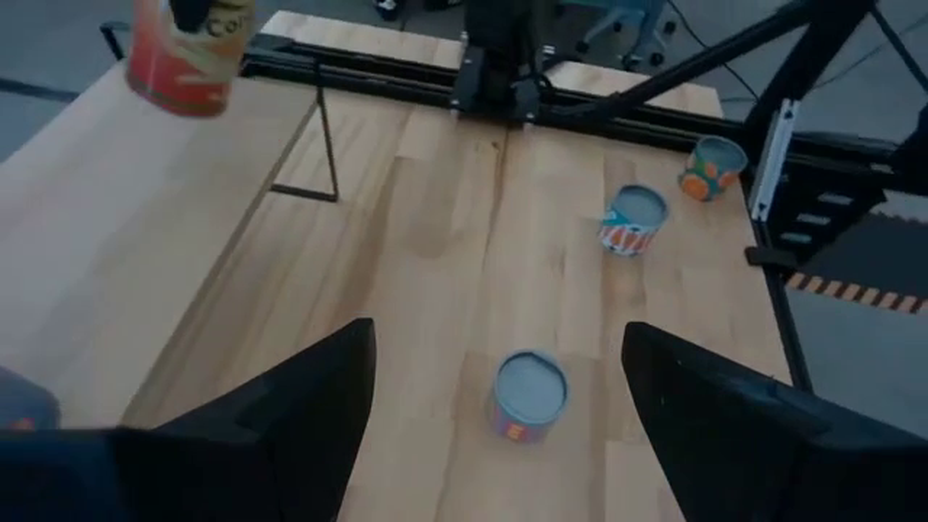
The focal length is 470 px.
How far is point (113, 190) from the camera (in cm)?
35.6
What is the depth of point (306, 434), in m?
0.069
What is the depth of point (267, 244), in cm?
52.3
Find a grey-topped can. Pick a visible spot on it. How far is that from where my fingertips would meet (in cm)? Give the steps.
Where the fingertips would meet: pixel (510, 347), depth ≈ 11.0 cm
Grey-topped can: pixel (529, 395), depth ≈ 39.4 cm
Ahead = object depth - fingertip depth = 39.4 - 11.0 = 28.4 cm
Right of the fingertips ≈ 4.3 cm
Down from the fingertips ≈ 9.0 cm
Total distance = √(ahead² + right² + down²) = √(28.4² + 4.3² + 9.0²) = 30.1 cm
